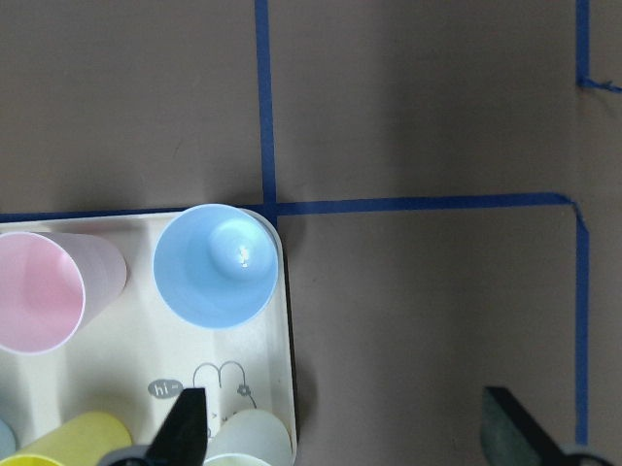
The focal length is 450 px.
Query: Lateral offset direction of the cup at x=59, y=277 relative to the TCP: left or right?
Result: left
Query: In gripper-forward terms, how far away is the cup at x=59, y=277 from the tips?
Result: approx. 16.7cm
